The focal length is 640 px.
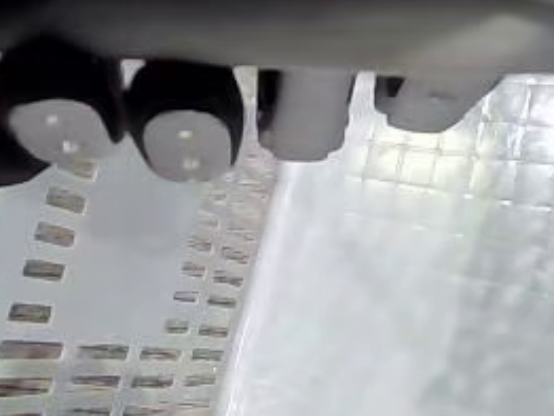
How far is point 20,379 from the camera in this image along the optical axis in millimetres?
210

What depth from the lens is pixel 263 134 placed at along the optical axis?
102 millimetres

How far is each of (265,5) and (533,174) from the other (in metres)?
0.287

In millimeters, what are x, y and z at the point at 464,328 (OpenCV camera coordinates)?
(87, 57, 321)

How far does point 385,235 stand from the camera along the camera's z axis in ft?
1.108

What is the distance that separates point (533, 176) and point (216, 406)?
19.3 cm

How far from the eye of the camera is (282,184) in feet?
1.161

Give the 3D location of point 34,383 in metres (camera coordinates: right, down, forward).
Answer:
(-0.084, 0.061, 0.216)

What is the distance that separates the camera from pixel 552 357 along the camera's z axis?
1.016 feet

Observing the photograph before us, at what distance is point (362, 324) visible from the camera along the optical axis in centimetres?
33.2

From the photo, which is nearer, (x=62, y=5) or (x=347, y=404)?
(x=62, y=5)

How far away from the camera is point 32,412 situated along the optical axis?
0.218 meters

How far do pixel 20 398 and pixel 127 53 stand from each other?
0.172 metres

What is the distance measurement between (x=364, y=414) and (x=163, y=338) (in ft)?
0.360

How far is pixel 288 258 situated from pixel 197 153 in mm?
258

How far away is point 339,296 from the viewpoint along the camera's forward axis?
33.7cm

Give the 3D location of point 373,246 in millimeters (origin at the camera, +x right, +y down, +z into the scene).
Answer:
(48, 19, 338)

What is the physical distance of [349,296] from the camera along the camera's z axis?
1.102 ft

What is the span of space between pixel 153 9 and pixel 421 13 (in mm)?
28

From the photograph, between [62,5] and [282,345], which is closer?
[62,5]
